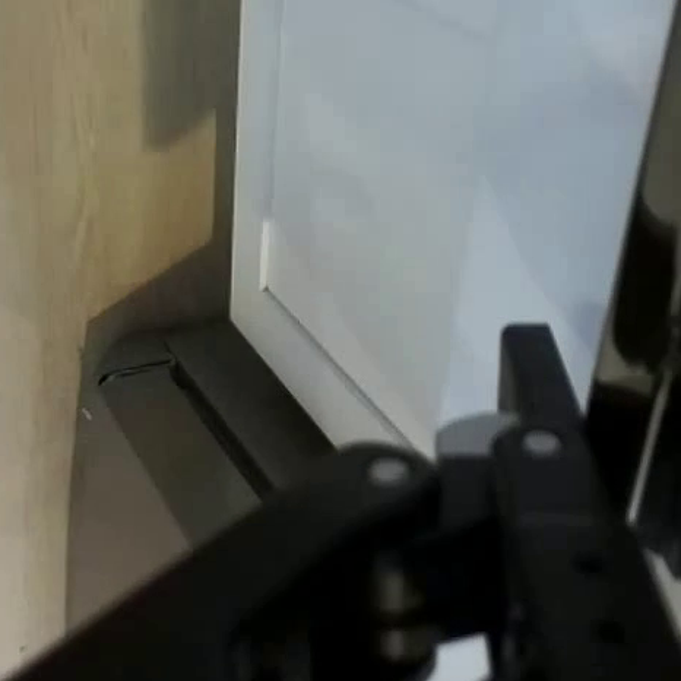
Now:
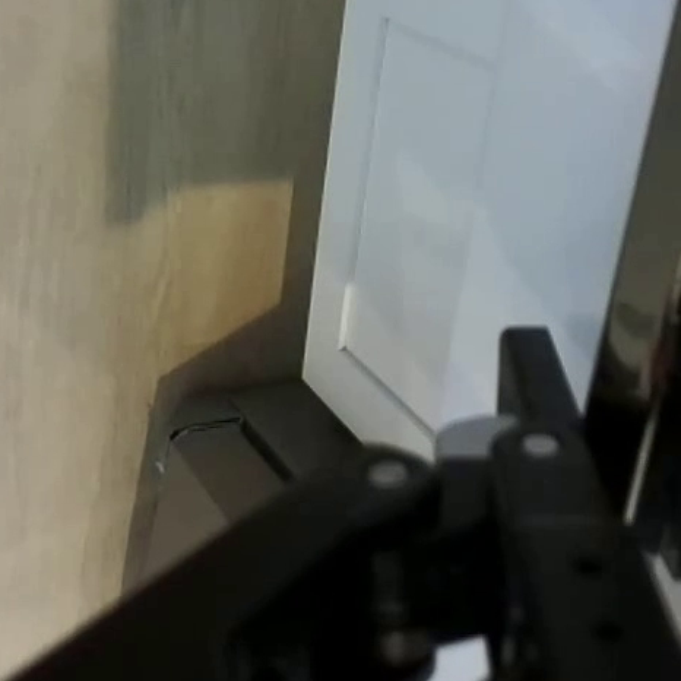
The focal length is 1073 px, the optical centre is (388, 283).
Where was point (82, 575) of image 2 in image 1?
[25, 519]
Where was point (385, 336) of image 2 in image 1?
[301, 276]
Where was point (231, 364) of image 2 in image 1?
[164, 303]
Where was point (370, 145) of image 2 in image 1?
[276, 75]
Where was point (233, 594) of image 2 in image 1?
on the gripper
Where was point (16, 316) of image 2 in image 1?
out of view
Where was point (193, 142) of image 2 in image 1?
[101, 74]
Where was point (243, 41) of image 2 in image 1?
out of view
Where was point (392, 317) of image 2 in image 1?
[306, 259]
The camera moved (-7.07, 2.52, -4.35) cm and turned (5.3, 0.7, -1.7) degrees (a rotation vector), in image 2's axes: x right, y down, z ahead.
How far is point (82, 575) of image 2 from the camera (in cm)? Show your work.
In image 1: (25, 519)
Lens distortion: small
Corrected for the turn = (25, 519) rotated by (-5.3, -0.7, 1.7) degrees = (-7, 615)
Disparity in x = -7 - 82 = -89 px
Pixels from centre = -7 - 388 = -395 px
Depth = (focal length * move right - pixels from centre * move ahead) / disparity = (1073 * (-7.07) - (-395) * (-4.35)) / (-89) = (-7586.11 - 1718.25) / (-89) = -9304.36 / (-89) = 104.5 cm
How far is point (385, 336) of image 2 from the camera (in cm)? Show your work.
In image 1: (301, 276)
Lens distortion: small
Corrected for the turn = (301, 276) rotated by (-5.3, -0.7, 1.7) degrees = (286, 373)
Disparity in x = 286 - 385 = -99 px
Pixels from centre = 286 - 388 = -102 px
Depth = (focal length * move right - pixels from centre * move ahead) / disparity = (1073 * (-7.07) - (-102) * (-4.35)) / (-99) = (-7586.11 - 443.7) / (-99) = -8029.81 / (-99) = 81.1 cm
